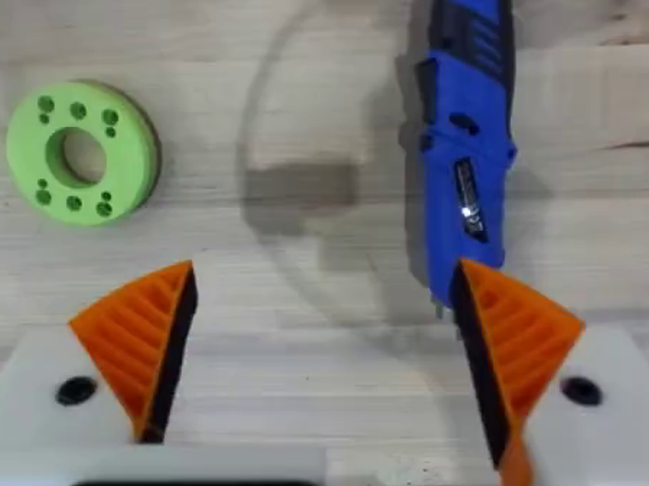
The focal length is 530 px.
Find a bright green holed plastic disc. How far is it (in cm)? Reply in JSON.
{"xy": [72, 105], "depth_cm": 31.4}
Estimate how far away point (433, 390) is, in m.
0.389
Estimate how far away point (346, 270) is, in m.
0.362
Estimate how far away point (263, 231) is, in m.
0.355
